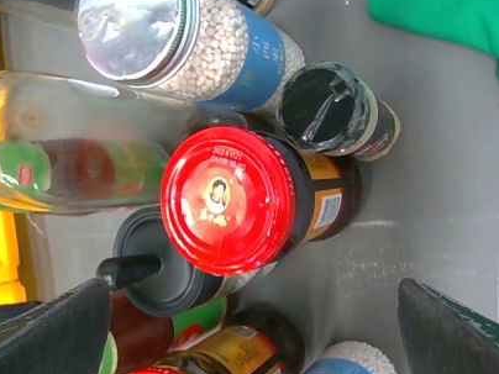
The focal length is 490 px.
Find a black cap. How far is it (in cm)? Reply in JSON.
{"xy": [324, 94], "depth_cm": 21.7}
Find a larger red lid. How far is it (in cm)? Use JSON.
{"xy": [229, 193], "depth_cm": 21.0}
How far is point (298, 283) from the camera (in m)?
0.348
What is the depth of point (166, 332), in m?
0.290
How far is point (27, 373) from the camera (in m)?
0.099
